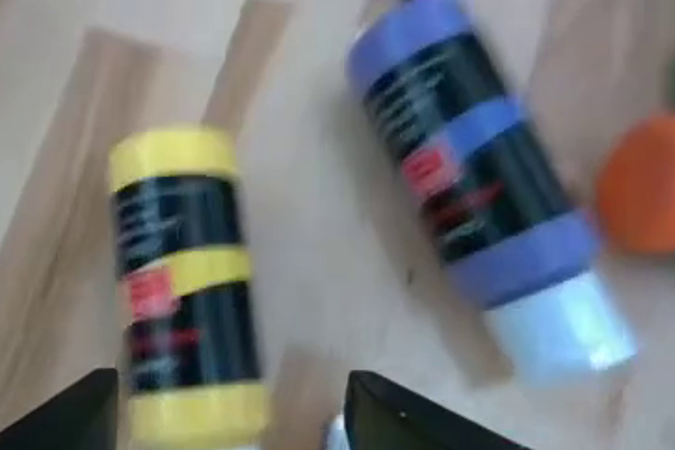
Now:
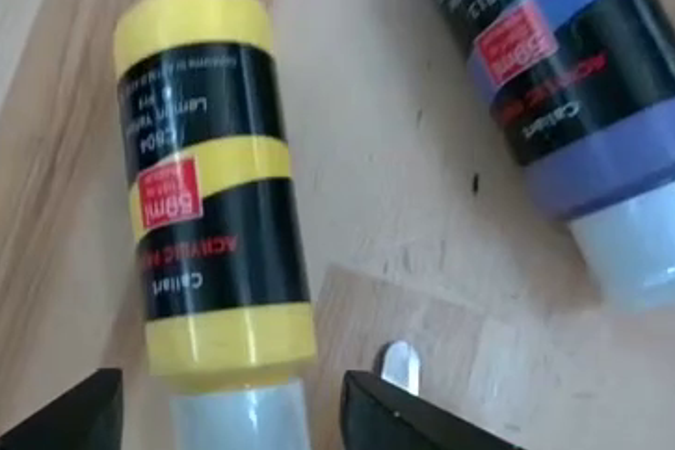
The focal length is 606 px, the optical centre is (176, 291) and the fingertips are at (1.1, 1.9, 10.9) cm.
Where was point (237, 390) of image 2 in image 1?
out of view
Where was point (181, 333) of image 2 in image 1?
[158, 406]
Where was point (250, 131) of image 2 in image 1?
[215, 242]
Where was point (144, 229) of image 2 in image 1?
[129, 320]
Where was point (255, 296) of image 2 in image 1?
[219, 375]
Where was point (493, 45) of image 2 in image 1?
[414, 170]
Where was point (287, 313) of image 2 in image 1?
[244, 390]
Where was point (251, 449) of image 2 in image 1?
out of view
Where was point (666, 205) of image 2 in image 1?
[556, 302]
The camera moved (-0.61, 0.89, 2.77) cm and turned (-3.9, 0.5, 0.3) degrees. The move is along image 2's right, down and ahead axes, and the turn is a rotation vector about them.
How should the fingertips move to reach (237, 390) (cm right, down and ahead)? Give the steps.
In image 1: out of view, so can't triangulate
Depth ≈ 11.4 cm
Right of the camera = (x - centre x) × depth / focal length = (237 - 176) × 11.4 / 606 = 1.1 cm
Down from the camera = (y - centre y) × depth / focal length = (390 - 291) × 11.4 / 606 = 1.9 cm
From the fingertips = (right, down, depth) - fingertips = (1.1, 1.9, 11.4) - (1.1, 1.9, 10.9) = (0.0, 0.0, 0.5) cm
Between the fingers? yes
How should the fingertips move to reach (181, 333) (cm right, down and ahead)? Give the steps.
In image 1: (158, 406)
Lens distortion: small
With the camera's turn undone = (158, 406) rotated by (3.9, -0.5, -0.3) degrees = (153, 364)
Parallax in y = 364 - 333 = 31 px
Pixels from centre = 364 - 291 = 73 px
Depth = (focal length × move down - pixels from centre × move ahead) / parallax = (606 × 0.89 - 73 × 2.77) / 31 = (539.34 - 202.21) / 31 = 337.13 / 31 = 10.9 cm
Right of the camera = (x - centre x) × depth / focal length = (181 - 176) × 10.9 / 606 = 0.1 cm
Down from the camera = (y - centre y) × depth / focal length = (333 - 291) × 10.9 / 606 = 0.8 cm
From the fingertips = (right, down, depth) - fingertips = (0.1, 0.8, 10.9) - (1.1, 1.9, 10.9) = (-1.0, -1.1, 0.0) cm
Between the fingers? maybe
